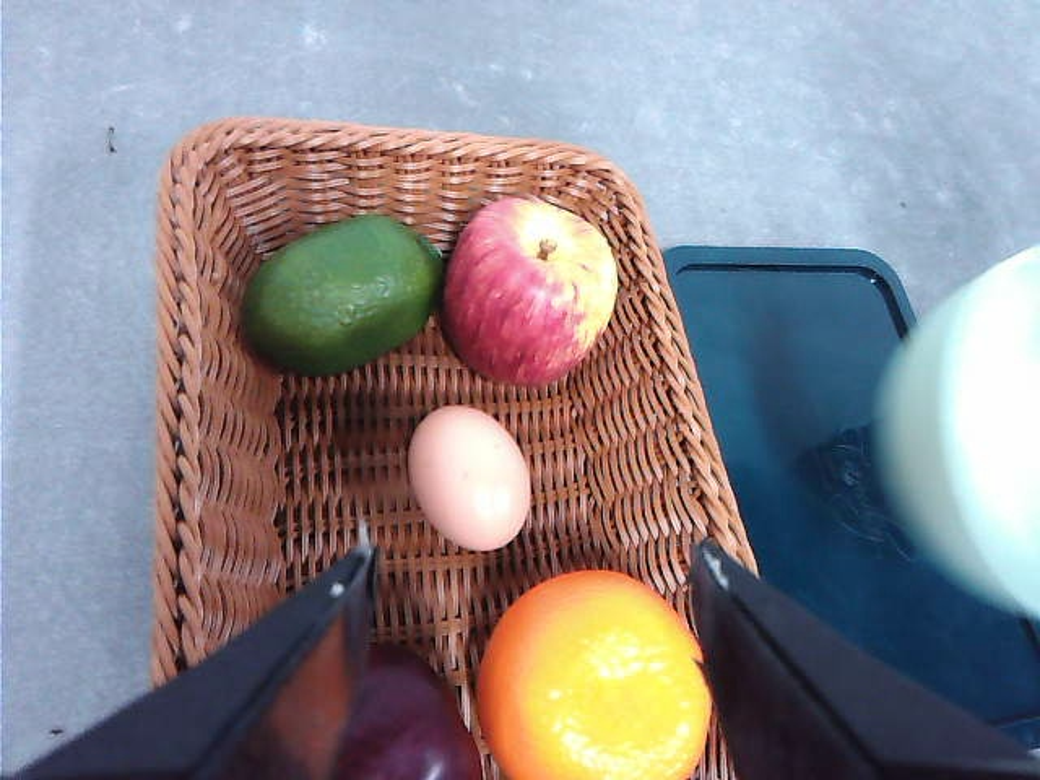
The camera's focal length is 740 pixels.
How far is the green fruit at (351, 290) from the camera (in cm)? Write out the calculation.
True size ≈ 8.2 cm
Edges: (248, 342), (436, 248)
Apparent size = √((436 − 248)² + (342 − 248)²) = 210 px
Depth = focal length × true size / apparent size = 740 × 8.2 / 210 = 28.9 cm
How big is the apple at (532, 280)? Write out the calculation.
True size ≈ 7.7 cm
Edges: (484, 377), (567, 211)
Apparent size = √((567 − 484)² + (377 − 211)²) = 186 px
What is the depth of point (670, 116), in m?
0.465
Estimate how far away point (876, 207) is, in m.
0.485
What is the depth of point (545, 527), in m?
0.312
